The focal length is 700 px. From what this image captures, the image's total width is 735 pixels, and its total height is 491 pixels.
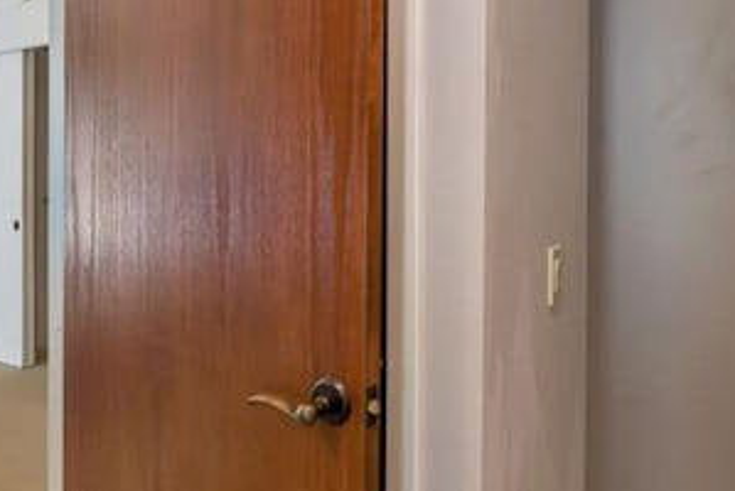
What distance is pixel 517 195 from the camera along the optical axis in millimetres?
1185

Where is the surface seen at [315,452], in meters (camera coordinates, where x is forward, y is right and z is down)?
(1.09, -0.08, 0.31)

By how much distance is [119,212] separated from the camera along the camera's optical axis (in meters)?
1.32

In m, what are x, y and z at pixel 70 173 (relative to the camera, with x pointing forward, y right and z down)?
(1.43, -0.63, -0.15)

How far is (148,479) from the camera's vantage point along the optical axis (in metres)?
1.35

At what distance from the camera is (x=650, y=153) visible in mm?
2308

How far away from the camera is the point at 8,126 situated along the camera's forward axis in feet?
14.0

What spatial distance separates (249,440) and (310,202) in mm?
424

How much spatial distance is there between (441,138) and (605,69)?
1477 millimetres

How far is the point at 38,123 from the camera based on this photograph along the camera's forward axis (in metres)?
4.37

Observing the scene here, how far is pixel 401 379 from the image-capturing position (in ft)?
3.79

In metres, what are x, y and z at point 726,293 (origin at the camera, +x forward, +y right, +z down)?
(2.25, 1.08, 0.13)

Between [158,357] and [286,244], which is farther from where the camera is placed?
[158,357]

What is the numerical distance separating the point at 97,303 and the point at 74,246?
0.13 meters

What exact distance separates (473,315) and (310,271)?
0.26 metres

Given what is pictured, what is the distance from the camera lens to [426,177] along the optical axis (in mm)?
1091

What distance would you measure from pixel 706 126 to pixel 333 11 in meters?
1.65

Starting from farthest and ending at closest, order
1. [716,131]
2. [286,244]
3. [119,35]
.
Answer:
1. [716,131]
2. [119,35]
3. [286,244]

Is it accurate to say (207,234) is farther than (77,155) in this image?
No

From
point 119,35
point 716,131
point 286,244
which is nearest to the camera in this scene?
point 286,244

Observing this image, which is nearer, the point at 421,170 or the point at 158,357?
the point at 421,170

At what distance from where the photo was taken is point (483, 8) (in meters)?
1.03

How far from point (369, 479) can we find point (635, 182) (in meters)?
1.65
